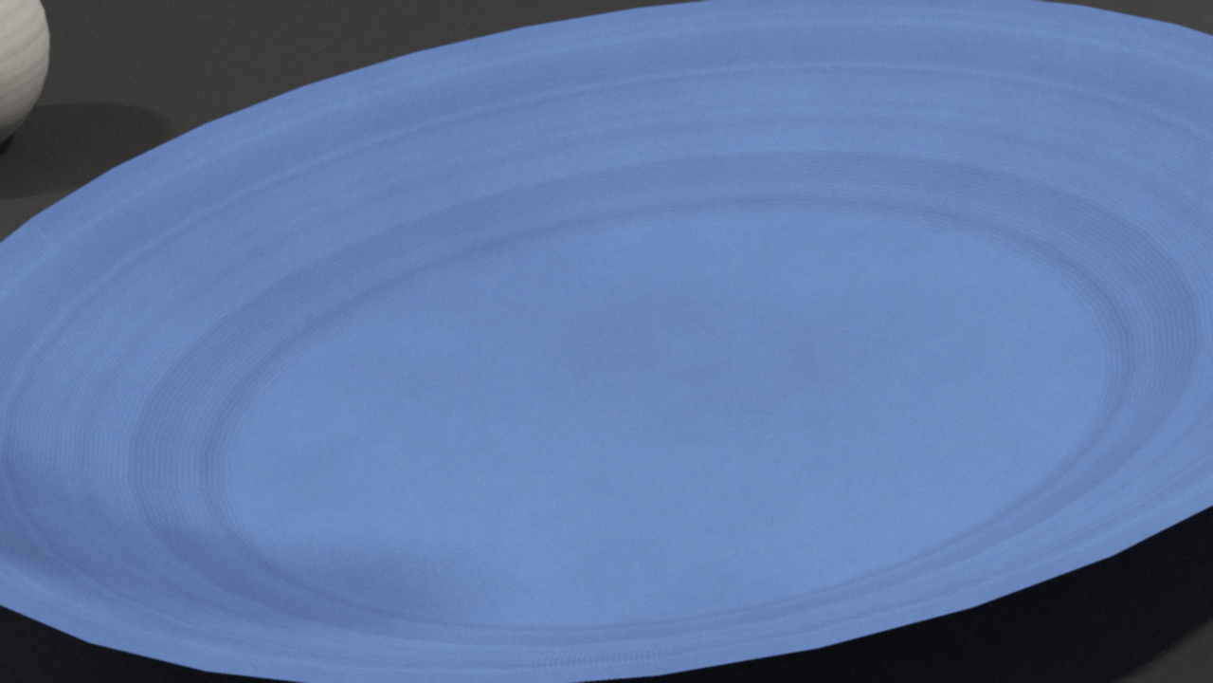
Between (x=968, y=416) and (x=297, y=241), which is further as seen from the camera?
(x=297, y=241)

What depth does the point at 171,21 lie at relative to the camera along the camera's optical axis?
0.793 meters

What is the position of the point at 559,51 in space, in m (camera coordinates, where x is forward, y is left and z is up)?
(0.691, 0.008, 0.049)

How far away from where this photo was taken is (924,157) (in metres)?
0.658

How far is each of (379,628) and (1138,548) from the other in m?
0.102

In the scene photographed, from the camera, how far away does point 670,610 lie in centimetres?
54.7

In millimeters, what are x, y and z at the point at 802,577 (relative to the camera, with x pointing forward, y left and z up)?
(550, -26, -32)

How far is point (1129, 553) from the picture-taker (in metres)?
0.551

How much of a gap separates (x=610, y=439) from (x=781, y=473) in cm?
3.0

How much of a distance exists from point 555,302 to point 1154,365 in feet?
0.337

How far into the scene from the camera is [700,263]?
64.6 cm

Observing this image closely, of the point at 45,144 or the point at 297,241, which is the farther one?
the point at 45,144

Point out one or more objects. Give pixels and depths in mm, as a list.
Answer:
- plate [621, 344]: 623 mm

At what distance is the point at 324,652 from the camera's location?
524mm

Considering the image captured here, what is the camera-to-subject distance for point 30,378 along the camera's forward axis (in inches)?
24.17

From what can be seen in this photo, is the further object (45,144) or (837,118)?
(45,144)

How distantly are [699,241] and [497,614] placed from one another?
11.8 cm

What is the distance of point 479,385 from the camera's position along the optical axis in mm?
618
